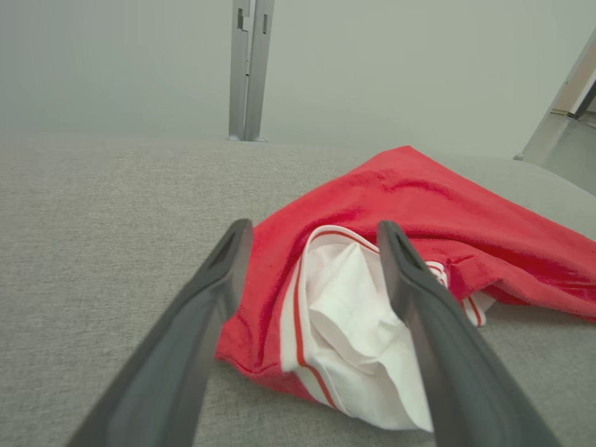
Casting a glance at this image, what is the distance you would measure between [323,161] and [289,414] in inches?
11.65

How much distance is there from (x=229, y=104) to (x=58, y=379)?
630mm

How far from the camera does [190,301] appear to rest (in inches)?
2.87

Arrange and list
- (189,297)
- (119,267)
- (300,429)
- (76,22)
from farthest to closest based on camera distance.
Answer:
(76,22)
(119,267)
(300,429)
(189,297)

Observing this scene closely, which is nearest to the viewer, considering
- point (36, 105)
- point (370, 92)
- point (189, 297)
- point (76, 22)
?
point (189, 297)

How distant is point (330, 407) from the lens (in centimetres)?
16.4

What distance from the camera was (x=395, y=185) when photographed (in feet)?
0.884

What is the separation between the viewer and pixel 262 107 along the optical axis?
69.9 cm

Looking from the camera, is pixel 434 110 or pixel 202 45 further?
pixel 434 110

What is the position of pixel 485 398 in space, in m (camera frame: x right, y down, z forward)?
(0.034, 0.032, 0.053)

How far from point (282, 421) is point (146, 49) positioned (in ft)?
2.179

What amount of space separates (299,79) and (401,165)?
1.544 ft

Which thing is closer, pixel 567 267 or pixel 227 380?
pixel 227 380

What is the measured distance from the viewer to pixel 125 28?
1.773ft

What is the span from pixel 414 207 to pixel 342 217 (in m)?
0.066

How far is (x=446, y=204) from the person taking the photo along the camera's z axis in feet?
0.869

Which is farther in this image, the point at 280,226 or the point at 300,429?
the point at 280,226

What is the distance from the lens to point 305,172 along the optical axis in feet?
1.167

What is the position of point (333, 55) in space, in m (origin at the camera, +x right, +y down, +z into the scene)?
(0.080, -0.379, 0.668)

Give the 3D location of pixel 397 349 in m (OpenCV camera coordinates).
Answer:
(0.048, 0.061, 0.146)

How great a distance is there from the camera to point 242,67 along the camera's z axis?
2.084 ft

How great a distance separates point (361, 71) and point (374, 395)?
2.383 feet

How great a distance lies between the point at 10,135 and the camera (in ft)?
1.098
